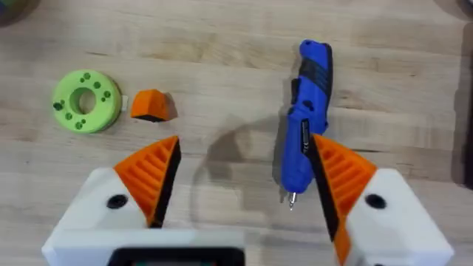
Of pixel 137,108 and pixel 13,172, pixel 137,108 is higher.
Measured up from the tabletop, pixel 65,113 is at 2.0 centimetres.
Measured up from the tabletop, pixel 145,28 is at 0.0 centimetres.
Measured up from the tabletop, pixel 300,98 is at 3.5 centimetres.
